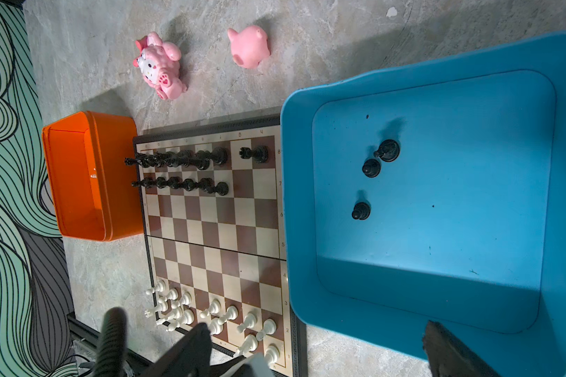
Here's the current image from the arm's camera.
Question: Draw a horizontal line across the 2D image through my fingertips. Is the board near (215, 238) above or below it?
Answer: above

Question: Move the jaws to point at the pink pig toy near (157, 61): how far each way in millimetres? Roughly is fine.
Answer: 188 millimeters to the left / 101 millimeters up

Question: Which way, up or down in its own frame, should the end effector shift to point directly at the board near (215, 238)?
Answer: down

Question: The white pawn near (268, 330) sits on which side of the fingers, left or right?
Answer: left

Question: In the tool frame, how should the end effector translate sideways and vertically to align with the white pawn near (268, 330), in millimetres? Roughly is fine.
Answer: 52 millimeters to the left / 155 millimeters down

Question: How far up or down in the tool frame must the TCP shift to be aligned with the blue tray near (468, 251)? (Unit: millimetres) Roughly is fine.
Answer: 31 millimeters down

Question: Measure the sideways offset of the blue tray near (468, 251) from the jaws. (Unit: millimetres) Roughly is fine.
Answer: 123 millimeters to the right

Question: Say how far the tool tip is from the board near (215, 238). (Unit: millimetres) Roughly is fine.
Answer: 246 millimeters

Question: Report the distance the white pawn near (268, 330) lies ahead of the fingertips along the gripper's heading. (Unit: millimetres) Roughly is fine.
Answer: 116 millimeters

